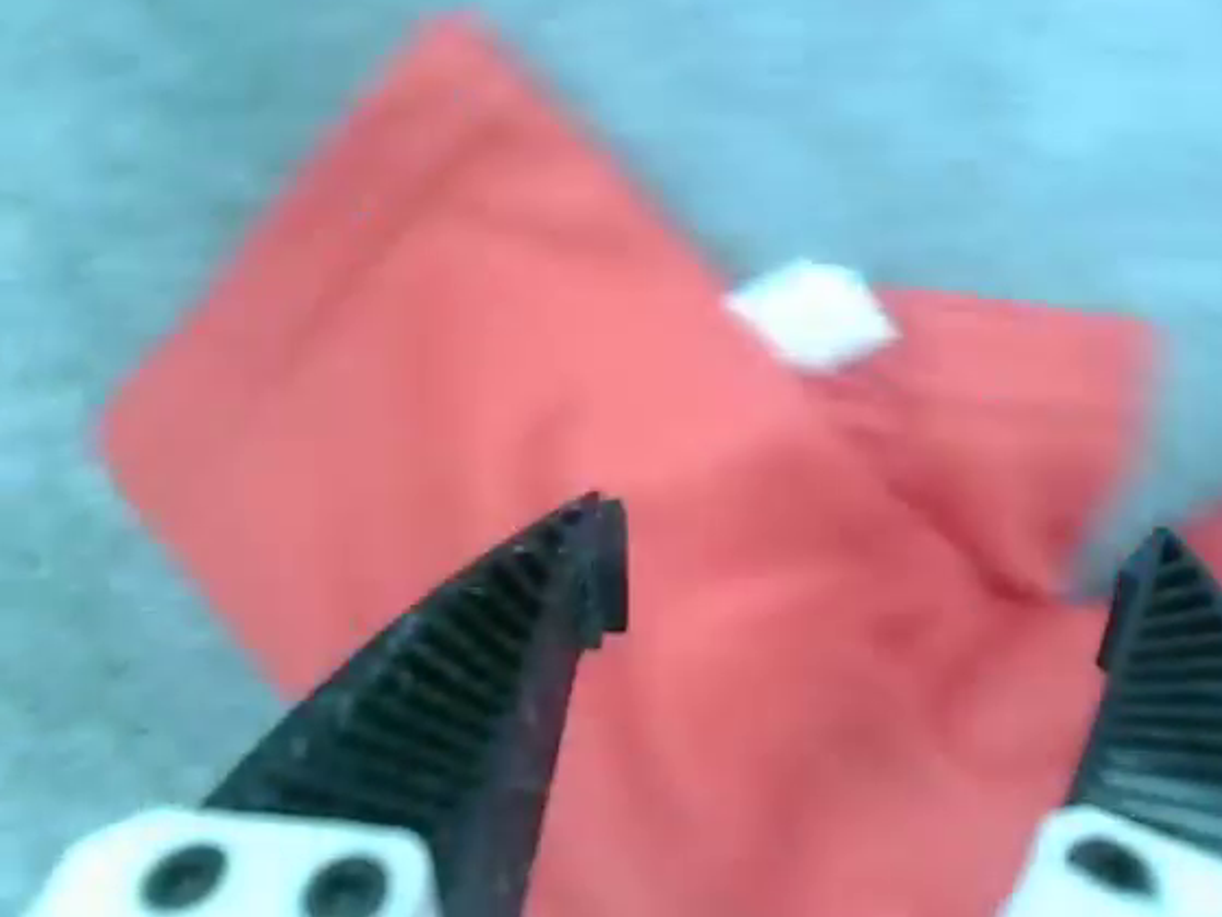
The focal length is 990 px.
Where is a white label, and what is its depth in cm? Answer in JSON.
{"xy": [815, 311], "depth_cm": 17.5}
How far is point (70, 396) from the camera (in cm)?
18.0
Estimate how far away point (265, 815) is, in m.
0.079
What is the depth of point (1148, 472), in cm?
18.7
